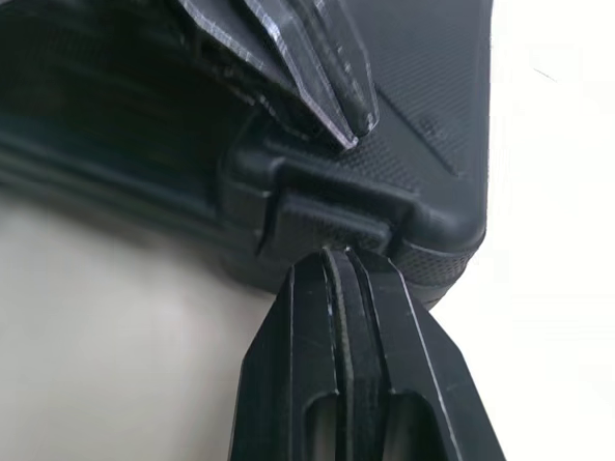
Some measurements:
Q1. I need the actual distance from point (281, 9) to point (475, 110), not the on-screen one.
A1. Close to 6.3 centimetres.

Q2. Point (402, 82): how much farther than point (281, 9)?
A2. Point (402, 82) is 3.5 centimetres farther back.

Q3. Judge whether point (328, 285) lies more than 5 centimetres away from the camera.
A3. Yes

